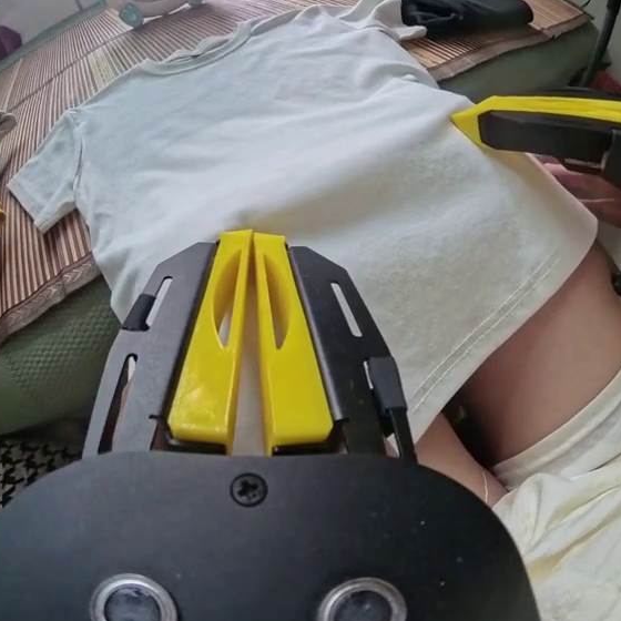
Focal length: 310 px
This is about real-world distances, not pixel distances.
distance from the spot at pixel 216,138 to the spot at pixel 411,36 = 36.8 cm
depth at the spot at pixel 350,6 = 43.1 cm
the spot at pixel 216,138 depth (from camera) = 31.8 cm
